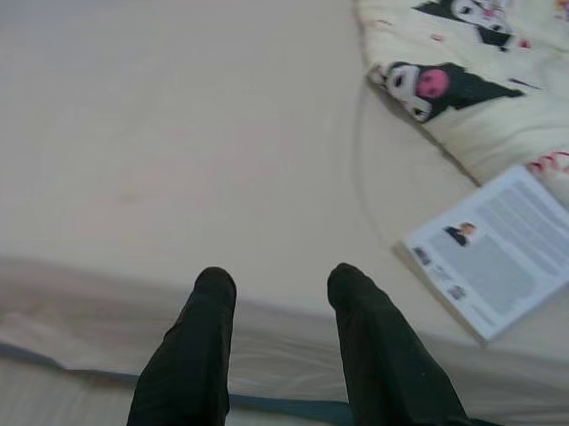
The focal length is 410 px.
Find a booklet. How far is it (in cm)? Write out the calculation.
Pixel: (498, 251)
Edge pixels: (464, 200), (540, 303)
Size in the image = √((540 - 464)² + (303 - 200)²) = 128 px
Physical size ≈ 13.9 cm
Depth = focal length × physical size / size in the image = 410 × 13.9 / 128 = 44.5 cm
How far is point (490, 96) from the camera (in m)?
0.54
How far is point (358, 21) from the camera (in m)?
0.84
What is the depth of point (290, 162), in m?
0.58
